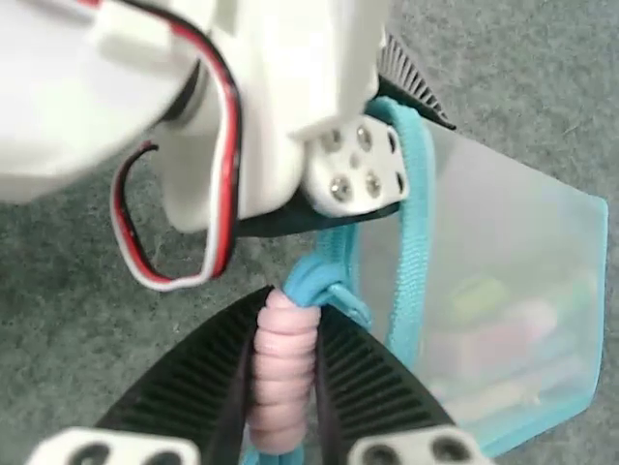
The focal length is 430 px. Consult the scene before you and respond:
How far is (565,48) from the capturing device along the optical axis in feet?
1.04

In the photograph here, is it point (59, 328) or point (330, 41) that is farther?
point (59, 328)

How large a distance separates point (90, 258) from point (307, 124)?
164mm

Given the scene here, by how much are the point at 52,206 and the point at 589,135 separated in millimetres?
340

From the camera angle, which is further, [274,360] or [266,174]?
[274,360]

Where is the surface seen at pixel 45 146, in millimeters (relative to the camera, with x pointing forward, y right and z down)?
(62, -39, -12)

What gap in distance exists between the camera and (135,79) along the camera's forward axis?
0.07 meters

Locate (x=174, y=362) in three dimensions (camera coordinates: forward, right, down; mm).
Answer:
(95, -31, 28)

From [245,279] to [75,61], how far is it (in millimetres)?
164

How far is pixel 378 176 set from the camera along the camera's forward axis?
10.0cm

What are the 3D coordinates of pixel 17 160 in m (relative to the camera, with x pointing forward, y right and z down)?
(0.060, -0.042, -0.010)

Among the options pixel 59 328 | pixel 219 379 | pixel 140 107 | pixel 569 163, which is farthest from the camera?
pixel 569 163

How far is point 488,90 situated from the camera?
28.5cm

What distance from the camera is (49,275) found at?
0.20m

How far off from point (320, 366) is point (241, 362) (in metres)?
0.02

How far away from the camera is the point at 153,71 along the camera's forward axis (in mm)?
68

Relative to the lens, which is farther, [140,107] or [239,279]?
[239,279]

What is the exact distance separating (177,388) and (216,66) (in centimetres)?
6.3

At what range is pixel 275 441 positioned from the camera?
4.25 inches

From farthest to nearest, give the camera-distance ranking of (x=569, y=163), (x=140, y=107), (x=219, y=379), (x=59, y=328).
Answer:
(x=569, y=163)
(x=59, y=328)
(x=219, y=379)
(x=140, y=107)

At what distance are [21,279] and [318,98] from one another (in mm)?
180

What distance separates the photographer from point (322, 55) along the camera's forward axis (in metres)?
0.07

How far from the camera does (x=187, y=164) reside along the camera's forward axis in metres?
0.09
